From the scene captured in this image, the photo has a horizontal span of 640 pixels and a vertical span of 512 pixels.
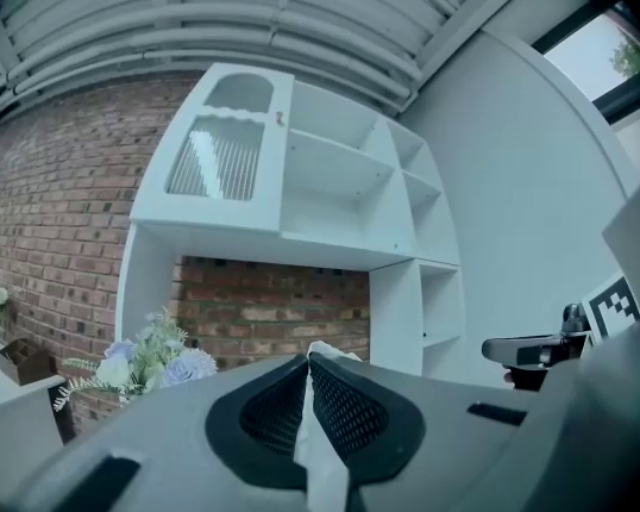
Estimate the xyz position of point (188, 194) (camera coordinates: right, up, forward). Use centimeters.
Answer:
(-25.1, 12.3, 28.7)

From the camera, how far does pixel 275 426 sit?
63mm

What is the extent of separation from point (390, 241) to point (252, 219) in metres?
0.451

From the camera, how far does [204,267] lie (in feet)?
1.742

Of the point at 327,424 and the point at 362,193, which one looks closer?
the point at 327,424

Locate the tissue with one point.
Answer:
(328, 350)

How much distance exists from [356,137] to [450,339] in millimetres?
942

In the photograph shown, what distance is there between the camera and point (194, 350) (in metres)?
0.213

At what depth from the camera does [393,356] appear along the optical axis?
0.517 m

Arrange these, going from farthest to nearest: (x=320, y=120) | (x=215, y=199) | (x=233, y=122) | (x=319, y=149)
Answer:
(x=320, y=120) > (x=319, y=149) > (x=233, y=122) > (x=215, y=199)

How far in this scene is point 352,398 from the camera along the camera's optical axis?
0.214 feet

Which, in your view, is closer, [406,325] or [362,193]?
[406,325]

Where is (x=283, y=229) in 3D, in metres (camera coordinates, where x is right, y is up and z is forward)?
(-0.124, 0.094, 0.609)

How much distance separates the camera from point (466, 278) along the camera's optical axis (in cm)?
84.2

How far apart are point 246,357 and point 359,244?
505mm

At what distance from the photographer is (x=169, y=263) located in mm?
401

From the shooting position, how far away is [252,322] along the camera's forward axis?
0.555m

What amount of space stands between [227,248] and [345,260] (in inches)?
12.88
